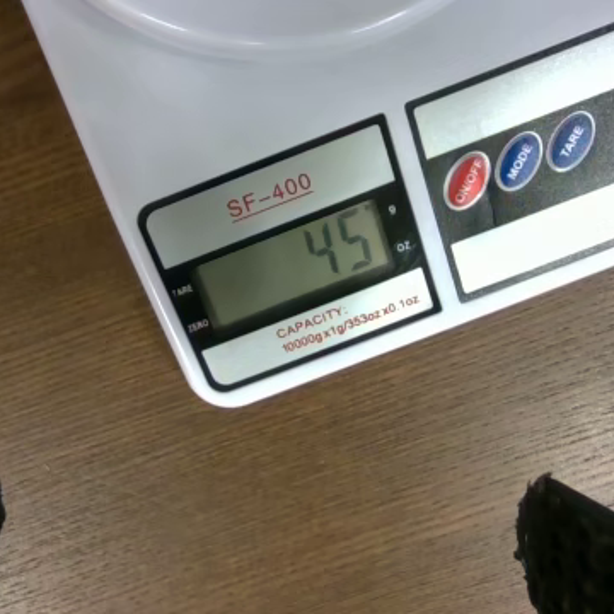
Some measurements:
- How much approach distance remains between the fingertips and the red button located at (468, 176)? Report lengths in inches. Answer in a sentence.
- Along where the gripper points, the separation between its tips and the red button located at (468, 176) is 3.0 in.
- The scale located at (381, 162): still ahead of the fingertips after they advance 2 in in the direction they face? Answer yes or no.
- Yes
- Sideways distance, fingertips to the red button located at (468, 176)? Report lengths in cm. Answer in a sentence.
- Taken left-right from the claw, the red button located at (468, 176) is located 5.3 cm to the right.
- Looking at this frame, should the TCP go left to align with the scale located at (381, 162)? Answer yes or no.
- No
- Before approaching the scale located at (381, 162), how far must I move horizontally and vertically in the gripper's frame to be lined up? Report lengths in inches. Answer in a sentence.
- To line the gripper up with the scale located at (381, 162) in its own frame, it should move 1.2 in to the right and 1.7 in up.
